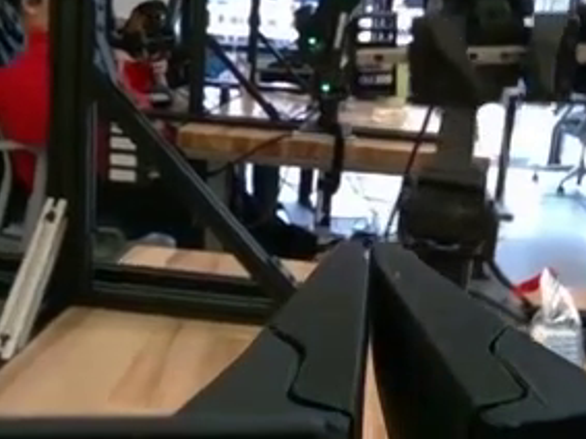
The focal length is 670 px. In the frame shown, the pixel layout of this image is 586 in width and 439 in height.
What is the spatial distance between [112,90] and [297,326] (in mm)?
582

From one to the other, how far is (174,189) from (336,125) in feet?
3.65

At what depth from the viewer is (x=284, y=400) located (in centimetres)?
6.1

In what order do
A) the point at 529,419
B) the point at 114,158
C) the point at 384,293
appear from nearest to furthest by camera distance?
the point at 529,419
the point at 384,293
the point at 114,158

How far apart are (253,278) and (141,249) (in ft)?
0.75

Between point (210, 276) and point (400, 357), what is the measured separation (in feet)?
2.09

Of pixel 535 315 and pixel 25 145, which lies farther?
pixel 25 145

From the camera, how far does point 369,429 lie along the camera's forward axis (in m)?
0.51

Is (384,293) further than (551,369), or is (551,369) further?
(384,293)

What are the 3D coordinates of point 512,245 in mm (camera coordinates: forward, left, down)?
(3295, -1078, 123)

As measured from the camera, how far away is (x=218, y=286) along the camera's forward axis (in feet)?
2.29

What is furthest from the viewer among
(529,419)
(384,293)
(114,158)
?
(114,158)

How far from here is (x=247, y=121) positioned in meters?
1.76

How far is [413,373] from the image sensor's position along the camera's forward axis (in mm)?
83

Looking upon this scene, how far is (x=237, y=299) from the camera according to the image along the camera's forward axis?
26.53 inches

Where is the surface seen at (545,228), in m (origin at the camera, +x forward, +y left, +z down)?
(3.551, -1.343, 0.046)

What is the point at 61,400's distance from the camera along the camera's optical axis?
20.45 inches

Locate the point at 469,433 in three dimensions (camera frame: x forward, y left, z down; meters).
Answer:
(0.065, -0.017, 0.020)

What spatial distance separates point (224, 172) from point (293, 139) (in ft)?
0.65

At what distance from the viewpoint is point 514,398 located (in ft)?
0.20

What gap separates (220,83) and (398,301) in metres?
2.13

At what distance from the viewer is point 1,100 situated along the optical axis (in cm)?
187.9
